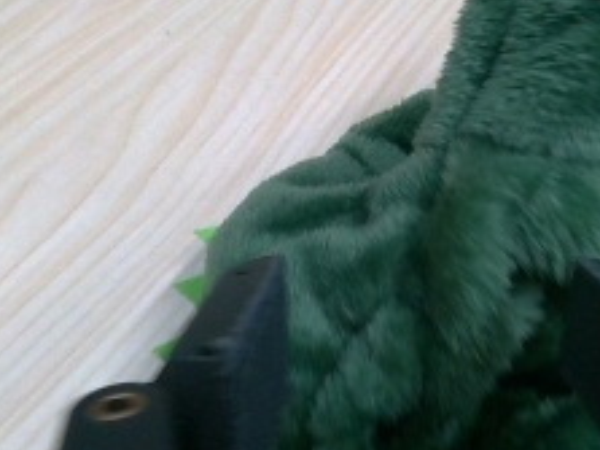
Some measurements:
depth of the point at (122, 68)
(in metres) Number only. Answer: 0.260
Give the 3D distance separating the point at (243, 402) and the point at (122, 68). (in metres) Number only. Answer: 0.217
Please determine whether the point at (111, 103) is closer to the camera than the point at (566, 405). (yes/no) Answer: No
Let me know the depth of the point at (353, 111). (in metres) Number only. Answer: 0.250
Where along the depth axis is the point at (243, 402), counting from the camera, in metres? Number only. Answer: 0.073
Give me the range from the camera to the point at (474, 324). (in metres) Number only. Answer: 0.109
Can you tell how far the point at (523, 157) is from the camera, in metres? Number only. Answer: 0.113
